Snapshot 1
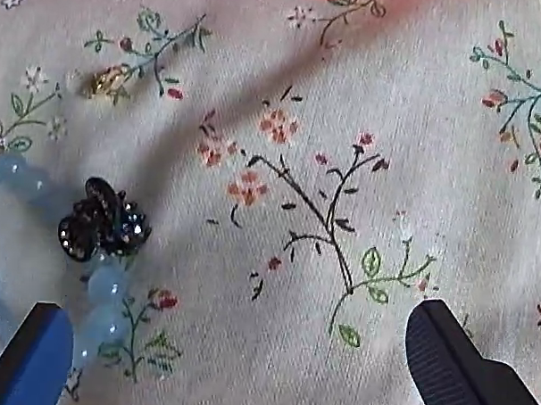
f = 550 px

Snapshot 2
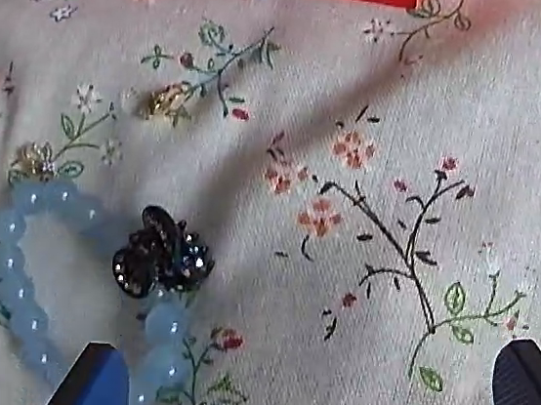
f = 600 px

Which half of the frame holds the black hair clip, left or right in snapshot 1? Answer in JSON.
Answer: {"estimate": "left"}
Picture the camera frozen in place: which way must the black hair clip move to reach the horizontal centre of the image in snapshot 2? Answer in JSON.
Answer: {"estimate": "right"}
